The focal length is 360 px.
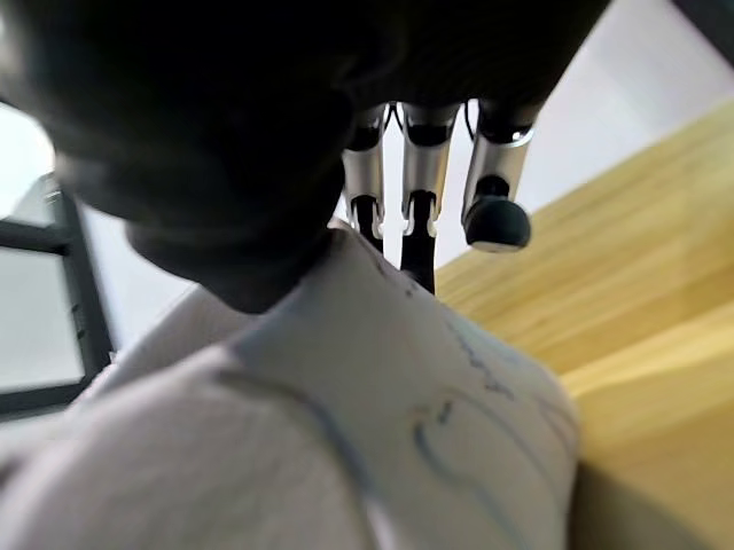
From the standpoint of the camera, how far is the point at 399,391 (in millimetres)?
68

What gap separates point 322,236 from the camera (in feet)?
0.220

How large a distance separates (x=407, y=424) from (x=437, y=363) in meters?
0.016

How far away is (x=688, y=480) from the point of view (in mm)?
105

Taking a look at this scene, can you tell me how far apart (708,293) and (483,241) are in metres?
0.107

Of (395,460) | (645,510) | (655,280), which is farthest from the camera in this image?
(655,280)

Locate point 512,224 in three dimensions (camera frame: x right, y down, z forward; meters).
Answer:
(0.050, -0.021, 0.112)

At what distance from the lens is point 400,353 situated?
7.1 centimetres

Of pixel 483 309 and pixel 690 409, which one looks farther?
pixel 483 309

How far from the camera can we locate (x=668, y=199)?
0.154 m

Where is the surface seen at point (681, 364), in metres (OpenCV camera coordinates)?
(0.121, 0.027, 0.131)

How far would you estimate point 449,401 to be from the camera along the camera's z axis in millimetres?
75

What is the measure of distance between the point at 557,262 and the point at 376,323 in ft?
0.441

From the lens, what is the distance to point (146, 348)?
0.210ft

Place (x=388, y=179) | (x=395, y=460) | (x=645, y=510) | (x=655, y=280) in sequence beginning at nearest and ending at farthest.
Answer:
(x=395, y=460), (x=645, y=510), (x=655, y=280), (x=388, y=179)

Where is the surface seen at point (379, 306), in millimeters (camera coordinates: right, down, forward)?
(6, 3, 74)

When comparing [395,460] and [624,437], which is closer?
[395,460]

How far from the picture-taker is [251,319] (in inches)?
2.66

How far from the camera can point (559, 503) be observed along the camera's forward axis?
10.5 centimetres

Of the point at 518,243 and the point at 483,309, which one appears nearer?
the point at 518,243

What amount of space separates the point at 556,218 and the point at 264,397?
167mm

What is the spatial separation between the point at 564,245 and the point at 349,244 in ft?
0.453

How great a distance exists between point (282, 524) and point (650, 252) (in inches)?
7.07
